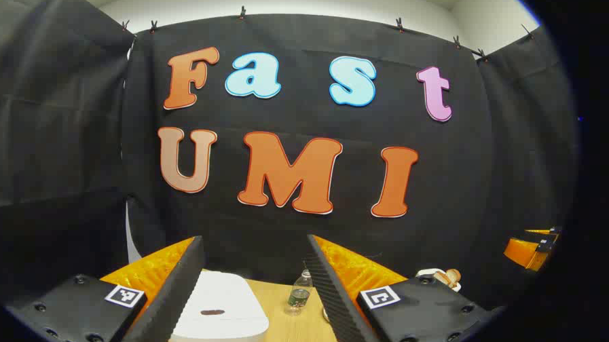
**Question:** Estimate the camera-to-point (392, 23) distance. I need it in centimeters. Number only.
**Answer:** 73.7

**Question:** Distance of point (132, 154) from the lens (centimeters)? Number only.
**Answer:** 82.7

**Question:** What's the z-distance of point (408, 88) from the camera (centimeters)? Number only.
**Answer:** 73.2

